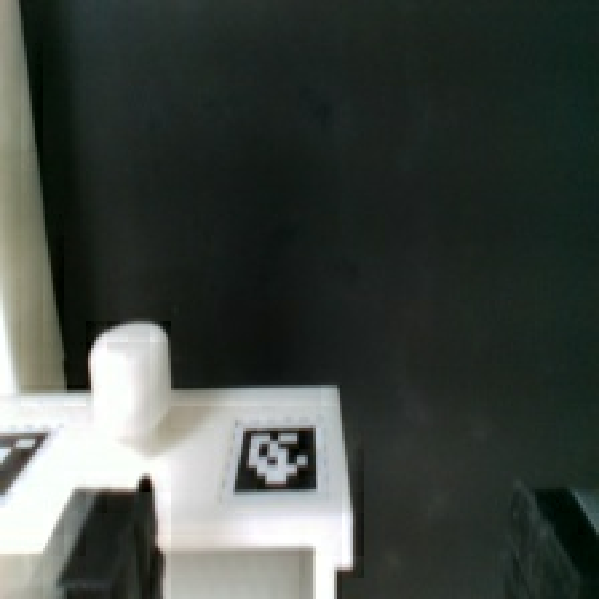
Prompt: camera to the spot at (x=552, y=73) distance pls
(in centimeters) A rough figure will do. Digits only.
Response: 16

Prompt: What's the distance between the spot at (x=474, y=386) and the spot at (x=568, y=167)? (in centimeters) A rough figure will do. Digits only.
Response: 6

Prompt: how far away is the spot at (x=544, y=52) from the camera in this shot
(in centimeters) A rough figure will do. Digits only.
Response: 16

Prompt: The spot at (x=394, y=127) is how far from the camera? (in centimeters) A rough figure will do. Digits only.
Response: 17

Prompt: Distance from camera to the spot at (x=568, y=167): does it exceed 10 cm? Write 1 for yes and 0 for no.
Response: 1

